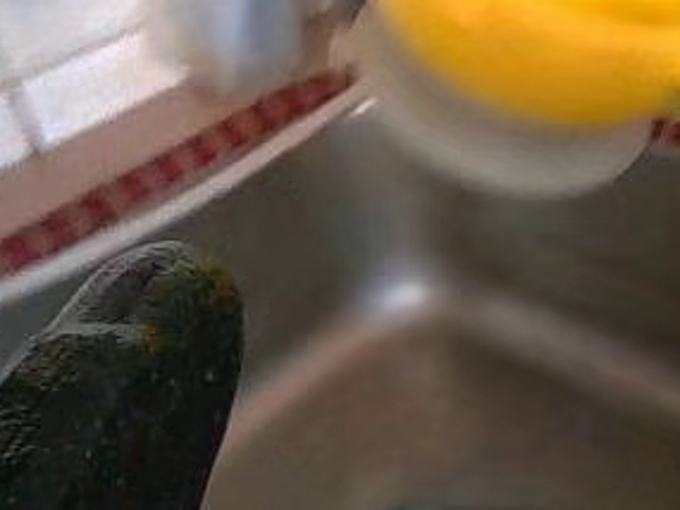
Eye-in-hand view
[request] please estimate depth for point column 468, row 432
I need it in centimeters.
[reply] About 48.2 cm.
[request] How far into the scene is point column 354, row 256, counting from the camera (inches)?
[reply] About 20.7 in.
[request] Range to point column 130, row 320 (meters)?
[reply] About 0.085 m.
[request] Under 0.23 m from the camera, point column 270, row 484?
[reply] No.
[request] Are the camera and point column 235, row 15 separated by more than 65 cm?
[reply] No.
